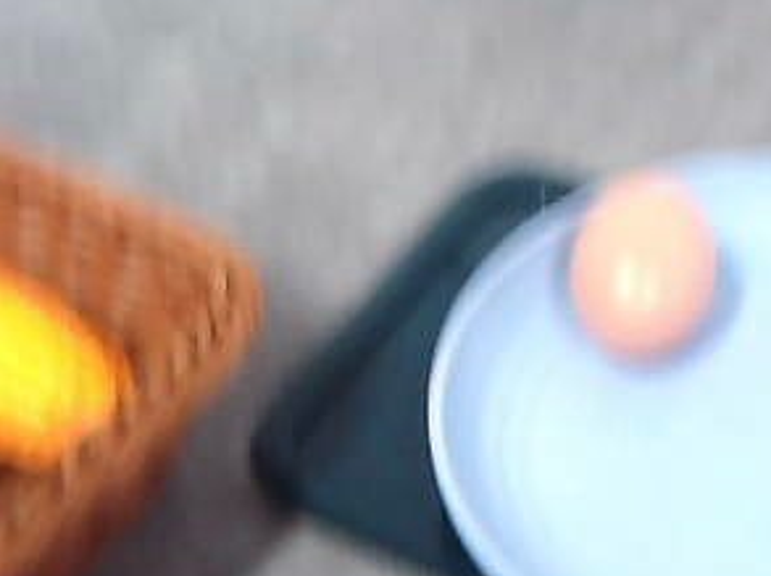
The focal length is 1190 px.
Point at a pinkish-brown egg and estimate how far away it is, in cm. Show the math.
Position in the image: (646, 256)
Edges: (644, 174), (644, 356)
Size in the image = 356 - 174 = 182 px
Physical size ≈ 5.7 cm
Distance = focal length * physical size / size in the image = 1190 * 5.7 / 182 = 37.3 cm
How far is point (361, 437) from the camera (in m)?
0.349
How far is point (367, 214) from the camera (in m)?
0.425
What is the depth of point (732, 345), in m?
0.364
